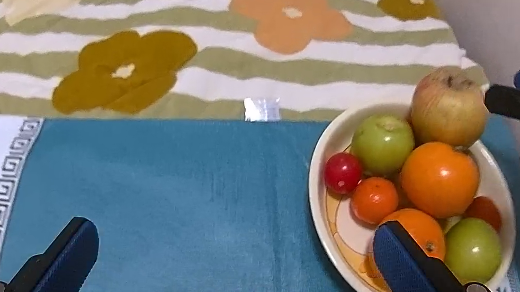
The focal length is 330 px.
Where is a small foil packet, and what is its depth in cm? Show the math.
Location: (262, 108)
Edges: (245, 109), (279, 110)
Span in pixels = √((279 - 245)² + (110 - 109)²) = 34 px
True span ≈ 6.1 cm
Depth = focal length × true span / span in pixels = 330 × 6.1 / 34 = 59.2 cm
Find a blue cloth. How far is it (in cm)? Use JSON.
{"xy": [186, 227], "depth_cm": 23.8}
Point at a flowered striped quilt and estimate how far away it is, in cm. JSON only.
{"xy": [160, 42], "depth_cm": 65.1}
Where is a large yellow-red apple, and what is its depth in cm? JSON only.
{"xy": [449, 108], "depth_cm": 21.2}
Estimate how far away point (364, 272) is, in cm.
21.1
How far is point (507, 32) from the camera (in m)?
0.680
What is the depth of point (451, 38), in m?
0.684
